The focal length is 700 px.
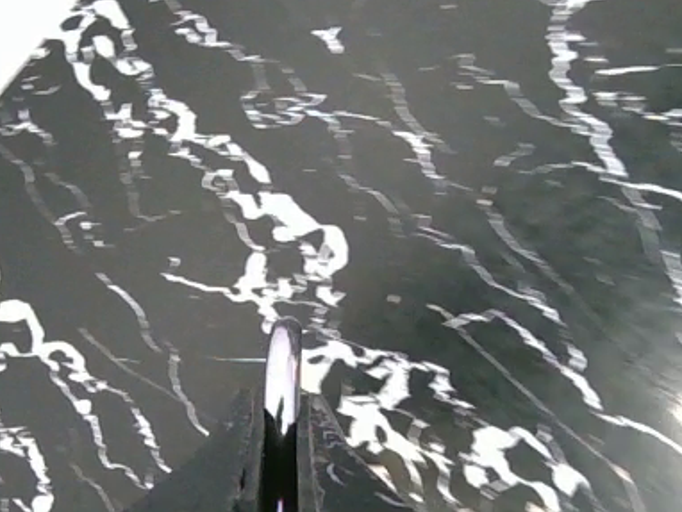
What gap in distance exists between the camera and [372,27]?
325 mm

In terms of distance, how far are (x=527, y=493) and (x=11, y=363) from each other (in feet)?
0.871

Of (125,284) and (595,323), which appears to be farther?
(125,284)

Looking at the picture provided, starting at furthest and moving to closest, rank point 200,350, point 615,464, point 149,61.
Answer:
point 149,61
point 200,350
point 615,464

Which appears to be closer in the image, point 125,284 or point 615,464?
point 615,464

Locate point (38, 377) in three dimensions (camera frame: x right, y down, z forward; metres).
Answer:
(-0.158, 0.063, 0.349)

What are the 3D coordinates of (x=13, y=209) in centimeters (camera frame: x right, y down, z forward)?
(-18.0, -2.6, 37.3)

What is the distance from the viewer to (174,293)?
0.333 metres

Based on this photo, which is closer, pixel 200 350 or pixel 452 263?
pixel 452 263

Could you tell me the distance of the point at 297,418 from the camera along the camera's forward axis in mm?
125

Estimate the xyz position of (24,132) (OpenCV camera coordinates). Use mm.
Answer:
(-175, -68, 379)

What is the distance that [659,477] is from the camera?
0.846 ft

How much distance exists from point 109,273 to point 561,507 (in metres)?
0.234

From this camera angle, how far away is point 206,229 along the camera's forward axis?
0.334 metres

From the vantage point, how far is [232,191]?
0.332 meters

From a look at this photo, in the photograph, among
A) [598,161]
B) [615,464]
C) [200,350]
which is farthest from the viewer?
[200,350]

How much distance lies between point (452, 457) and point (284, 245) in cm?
11.9

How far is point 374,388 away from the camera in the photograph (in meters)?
0.295

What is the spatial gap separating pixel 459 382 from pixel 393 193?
86mm

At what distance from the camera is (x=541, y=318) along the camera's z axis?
0.280 m

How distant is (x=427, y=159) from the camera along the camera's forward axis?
0.306 m

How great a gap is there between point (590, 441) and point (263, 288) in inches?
5.96

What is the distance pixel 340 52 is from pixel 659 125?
0.454 ft
